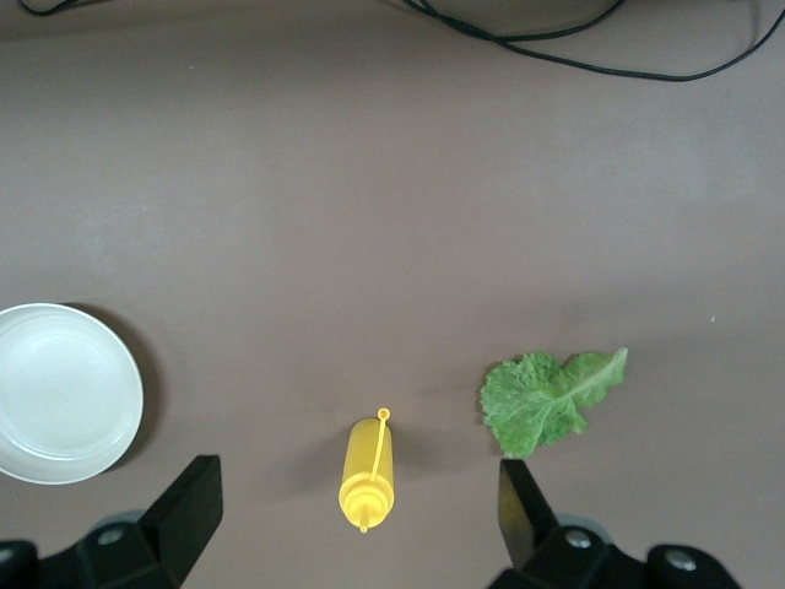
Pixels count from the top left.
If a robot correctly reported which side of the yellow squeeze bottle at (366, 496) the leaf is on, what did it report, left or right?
right
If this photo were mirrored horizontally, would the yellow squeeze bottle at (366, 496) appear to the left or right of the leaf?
right
